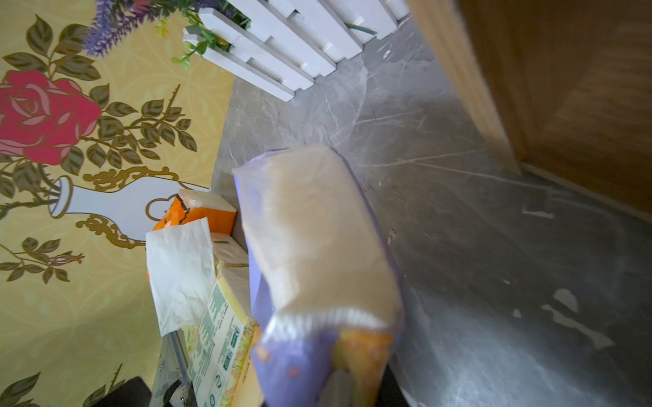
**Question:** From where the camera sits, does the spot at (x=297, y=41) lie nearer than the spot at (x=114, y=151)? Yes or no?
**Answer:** Yes.

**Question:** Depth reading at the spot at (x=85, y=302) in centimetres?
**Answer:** 42.0 centimeters.

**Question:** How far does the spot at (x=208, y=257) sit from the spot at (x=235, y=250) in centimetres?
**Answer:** 4.1 centimeters.

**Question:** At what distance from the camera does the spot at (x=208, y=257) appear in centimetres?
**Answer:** 26.7 centimeters.

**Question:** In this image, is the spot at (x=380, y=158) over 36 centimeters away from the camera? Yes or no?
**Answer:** No.

